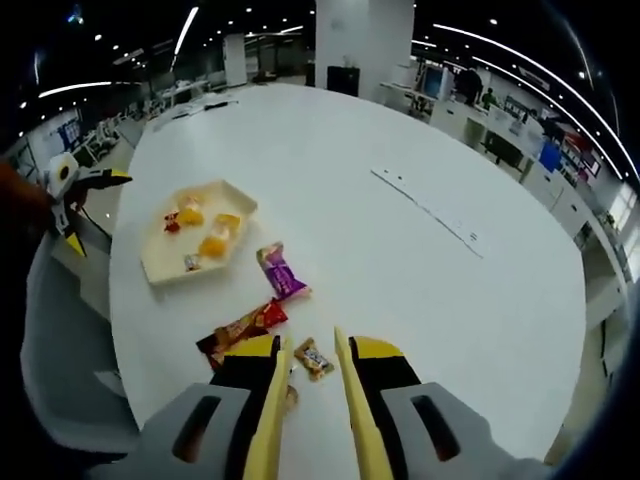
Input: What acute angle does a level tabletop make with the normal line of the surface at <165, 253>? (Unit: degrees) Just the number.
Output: 89
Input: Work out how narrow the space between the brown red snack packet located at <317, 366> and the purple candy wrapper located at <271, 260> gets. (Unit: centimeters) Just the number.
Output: 5.3
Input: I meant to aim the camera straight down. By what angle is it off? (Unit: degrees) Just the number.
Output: 40
